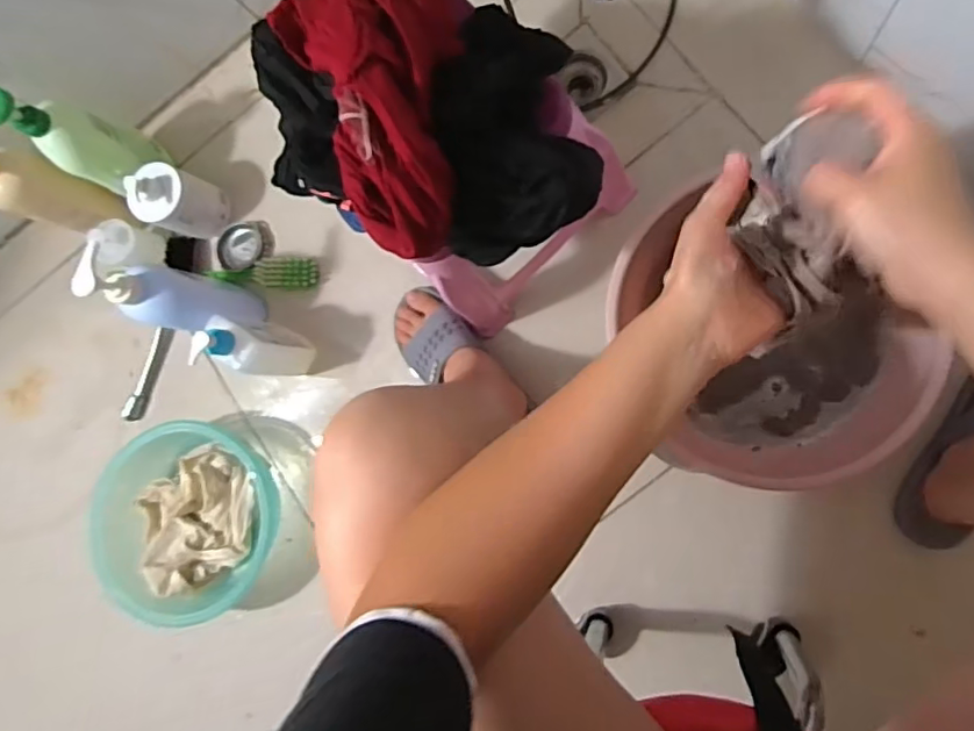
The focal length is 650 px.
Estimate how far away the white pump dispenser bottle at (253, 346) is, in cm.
85.9
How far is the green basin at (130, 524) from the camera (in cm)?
91.0
